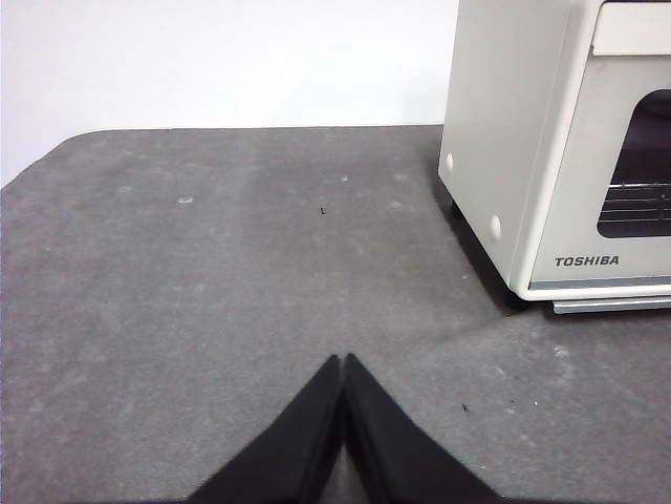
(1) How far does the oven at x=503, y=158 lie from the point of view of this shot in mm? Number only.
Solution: 321
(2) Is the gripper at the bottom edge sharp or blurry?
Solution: Blurry
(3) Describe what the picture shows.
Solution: A mostly empty dark grey surface stretches back to a white background, with a white Toshiba oven partly in view on the right and a dark, blurred gripper at the bottom.
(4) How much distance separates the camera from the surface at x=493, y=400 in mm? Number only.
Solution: 274
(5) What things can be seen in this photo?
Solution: A white Toshiba oven, a dark grey surface, dark gripper tips
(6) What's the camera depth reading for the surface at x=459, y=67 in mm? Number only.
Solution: 405
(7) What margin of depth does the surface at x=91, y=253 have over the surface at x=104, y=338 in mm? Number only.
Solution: 91
